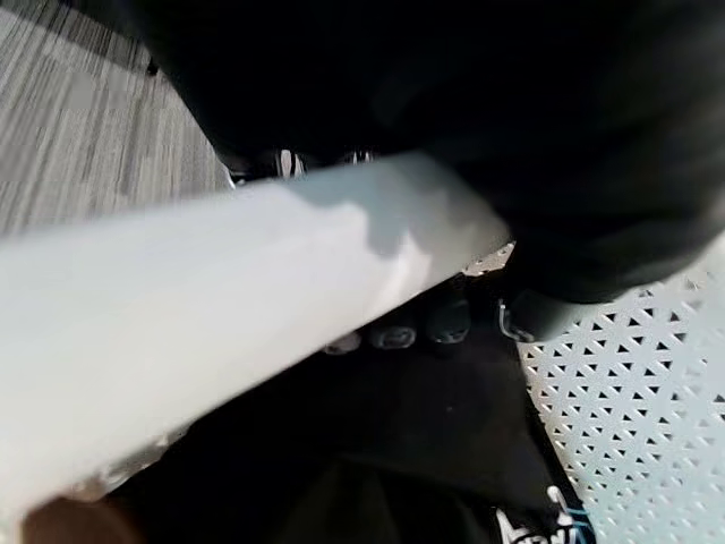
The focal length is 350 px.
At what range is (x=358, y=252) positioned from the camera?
68 mm

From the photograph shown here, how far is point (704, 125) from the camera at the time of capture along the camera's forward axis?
0.158 ft

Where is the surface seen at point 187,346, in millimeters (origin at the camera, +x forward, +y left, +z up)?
(55, 29, -8)

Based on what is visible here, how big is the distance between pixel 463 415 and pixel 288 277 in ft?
0.287

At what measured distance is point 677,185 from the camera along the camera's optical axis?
0.178 ft

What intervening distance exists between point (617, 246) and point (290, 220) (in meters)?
0.059

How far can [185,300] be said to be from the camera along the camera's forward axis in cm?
5.4

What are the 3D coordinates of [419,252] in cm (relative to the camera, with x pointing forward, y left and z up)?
(7.6, -1.0, 0.9)

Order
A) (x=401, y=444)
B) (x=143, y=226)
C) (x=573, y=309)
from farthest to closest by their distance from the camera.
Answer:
(x=401, y=444), (x=573, y=309), (x=143, y=226)

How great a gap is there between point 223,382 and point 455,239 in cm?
5.6

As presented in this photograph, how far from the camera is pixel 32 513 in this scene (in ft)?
0.217

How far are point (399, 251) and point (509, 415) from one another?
0.084 meters

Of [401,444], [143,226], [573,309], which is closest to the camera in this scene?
[143,226]

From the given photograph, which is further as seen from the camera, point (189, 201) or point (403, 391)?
point (403, 391)

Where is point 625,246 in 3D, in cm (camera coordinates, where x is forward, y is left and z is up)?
(6.5, -4.6, 0.8)

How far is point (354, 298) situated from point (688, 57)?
0.060 m

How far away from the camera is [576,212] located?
0.206 ft

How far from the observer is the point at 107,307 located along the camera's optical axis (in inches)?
1.94

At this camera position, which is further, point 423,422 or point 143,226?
point 423,422

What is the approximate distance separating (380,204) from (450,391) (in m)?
0.078

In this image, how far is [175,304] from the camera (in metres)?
0.053

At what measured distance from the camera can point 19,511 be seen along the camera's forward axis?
0.178 ft

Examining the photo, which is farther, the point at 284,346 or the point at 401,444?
the point at 401,444
